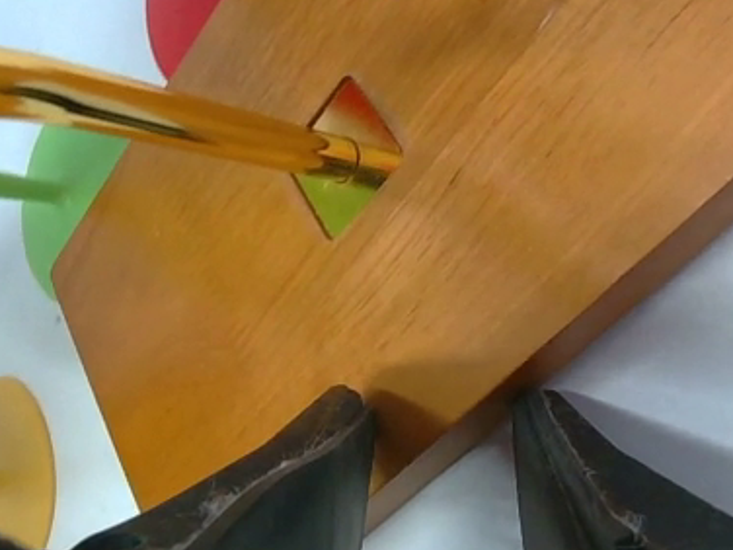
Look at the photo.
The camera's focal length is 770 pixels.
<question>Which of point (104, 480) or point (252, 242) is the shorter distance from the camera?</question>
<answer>point (252, 242)</answer>
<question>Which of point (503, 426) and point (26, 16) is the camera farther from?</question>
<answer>point (26, 16)</answer>
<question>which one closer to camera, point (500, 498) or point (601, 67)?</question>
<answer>point (601, 67)</answer>
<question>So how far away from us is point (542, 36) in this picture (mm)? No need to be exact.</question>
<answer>136 millimetres</answer>
